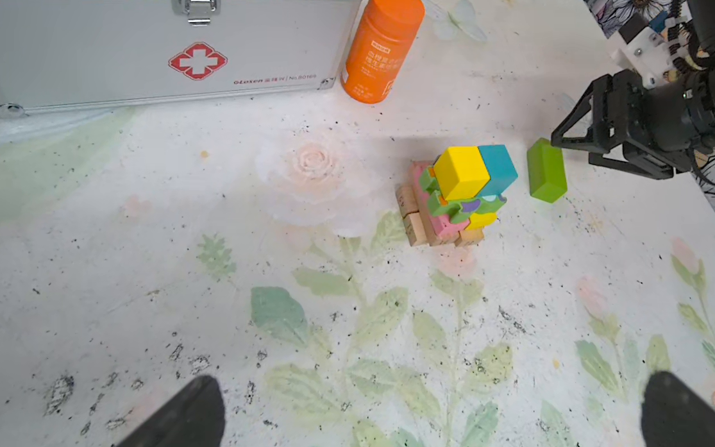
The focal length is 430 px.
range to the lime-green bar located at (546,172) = 44.8 cm
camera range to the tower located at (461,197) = 34.6 cm
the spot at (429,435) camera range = 33.7 cm
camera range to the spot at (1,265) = 31.6 cm
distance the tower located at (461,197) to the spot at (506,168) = 4.4 cm
